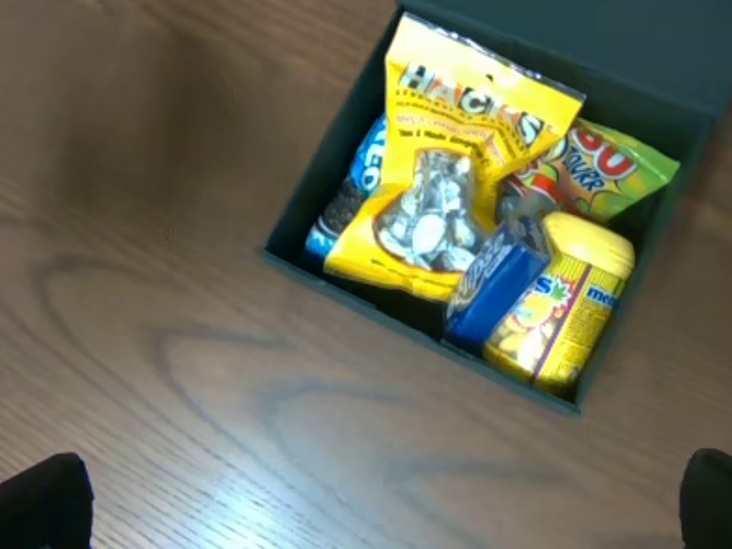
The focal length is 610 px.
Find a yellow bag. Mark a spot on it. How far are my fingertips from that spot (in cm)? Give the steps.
Where the fingertips would meet: at (375, 500), depth ≈ 9.5 cm
Yellow bag: at (480, 114), depth ≈ 35.1 cm
Forward = object depth - fingertip depth = 35.1 - 9.5 = 25.6 cm
Right of the fingertips ≈ 6.0 cm
Down from the fingertips ≈ -12.9 cm
Distance = sqrt(forward^2 + right^2 + down^2) = sqrt(25.6^2 + 6.0^2 + (-12.9)^2) = 29.3 cm
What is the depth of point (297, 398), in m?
0.407
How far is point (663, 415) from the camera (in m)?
0.370
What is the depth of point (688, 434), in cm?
36.5
